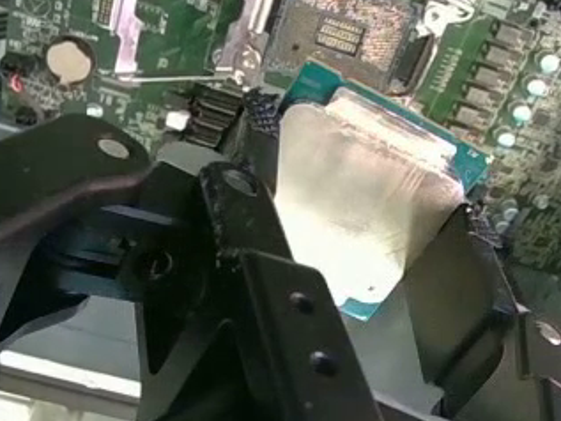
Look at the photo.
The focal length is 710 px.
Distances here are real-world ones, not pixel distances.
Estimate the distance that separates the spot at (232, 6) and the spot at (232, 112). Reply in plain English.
Around 50 millimetres, point to point.

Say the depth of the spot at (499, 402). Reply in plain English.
Approximately 103 millimetres.

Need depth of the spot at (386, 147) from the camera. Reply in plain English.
About 139 millimetres.

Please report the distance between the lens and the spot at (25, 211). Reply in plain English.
Maybe 86 millimetres.

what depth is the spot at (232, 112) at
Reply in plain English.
Its depth is about 336 millimetres.

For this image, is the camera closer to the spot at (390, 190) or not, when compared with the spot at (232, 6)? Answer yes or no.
yes

